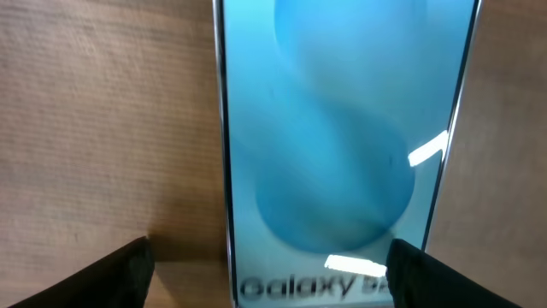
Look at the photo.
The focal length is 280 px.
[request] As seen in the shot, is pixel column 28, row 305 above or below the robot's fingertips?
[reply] Below.
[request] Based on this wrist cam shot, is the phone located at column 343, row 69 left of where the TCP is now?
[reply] No.
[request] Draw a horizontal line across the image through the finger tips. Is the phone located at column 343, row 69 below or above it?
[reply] Above.
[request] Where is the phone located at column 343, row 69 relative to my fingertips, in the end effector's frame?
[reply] Right: 0.019 m; up: 0.060 m; forward: 0.005 m.
